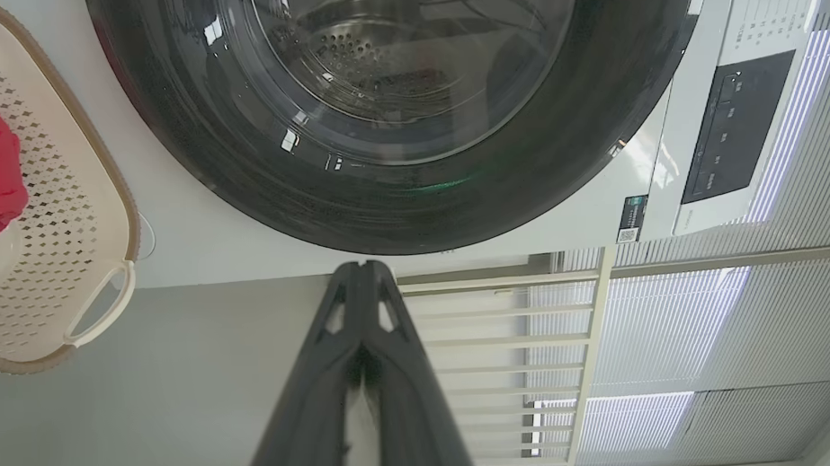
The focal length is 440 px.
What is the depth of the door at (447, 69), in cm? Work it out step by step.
Actual size ≈ 45.6 cm
Edges: (114, 69), (675, 69)
Apparent size = 675 − 114 = 561 px
Distance = focal length × actual size / apparent size = 440 × 45.6 / 561 = 35.8 cm
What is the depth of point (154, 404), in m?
0.65
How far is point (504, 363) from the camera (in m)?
1.90
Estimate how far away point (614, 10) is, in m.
0.32
